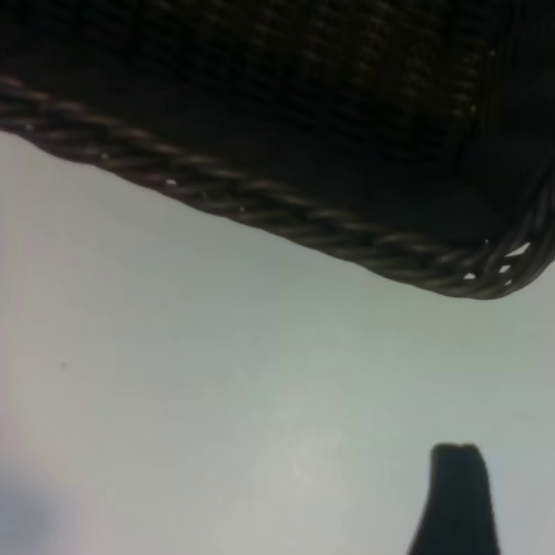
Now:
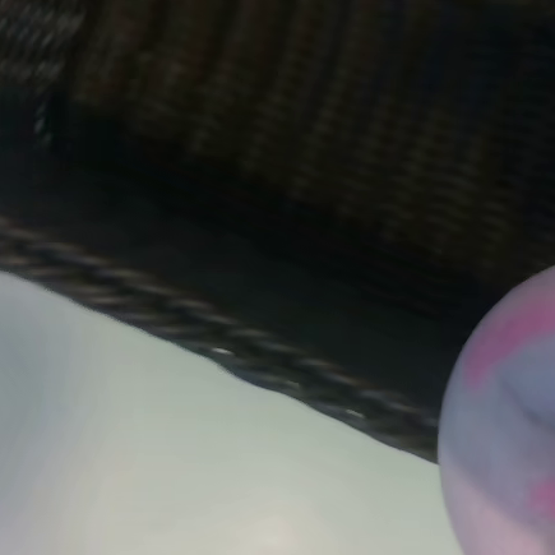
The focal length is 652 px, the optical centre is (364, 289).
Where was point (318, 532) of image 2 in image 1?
[202, 354]
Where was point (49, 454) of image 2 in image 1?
out of view
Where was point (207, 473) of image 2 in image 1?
[86, 301]
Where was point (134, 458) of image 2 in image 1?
[11, 289]
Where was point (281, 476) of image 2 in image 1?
[161, 300]
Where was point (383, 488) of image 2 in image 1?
[266, 306]
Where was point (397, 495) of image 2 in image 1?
[281, 313]
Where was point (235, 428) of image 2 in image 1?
[111, 253]
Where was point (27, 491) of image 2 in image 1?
out of view
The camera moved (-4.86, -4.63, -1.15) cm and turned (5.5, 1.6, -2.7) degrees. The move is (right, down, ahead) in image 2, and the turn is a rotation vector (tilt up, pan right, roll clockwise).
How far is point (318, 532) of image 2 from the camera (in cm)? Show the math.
Same point in image 1: (202, 354)
Lens distortion: small
Corrected for the turn = (202, 354) rotated by (-5.5, -1.6, 2.7) degrees = (176, 410)
Shift in x = 176 - 318 = -142 px
Pixels from centre = 176 - 364 = -188 px
Depth = (focal length * move right - pixels from centre * move ahead) / shift = (652 * (-4.86) - (-188) * (-1.15)) / (-142) = (-3168.72 - 216.2) / (-142) = -3384.92 / (-142) = 23.8 cm
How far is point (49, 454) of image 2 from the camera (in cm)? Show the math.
Same point in image 1: out of view, so can't triangulate
Depth ~ 24.6 cm
